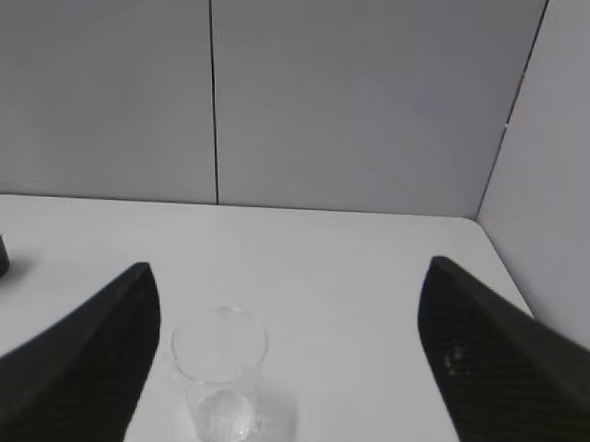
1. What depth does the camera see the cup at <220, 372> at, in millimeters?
412 millimeters
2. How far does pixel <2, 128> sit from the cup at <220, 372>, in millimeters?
457 millimeters
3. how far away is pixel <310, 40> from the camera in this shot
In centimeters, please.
54.1 centimeters
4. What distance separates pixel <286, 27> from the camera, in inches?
21.0 inches
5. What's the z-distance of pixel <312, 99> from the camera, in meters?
0.579 meters
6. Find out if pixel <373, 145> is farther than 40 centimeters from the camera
Yes
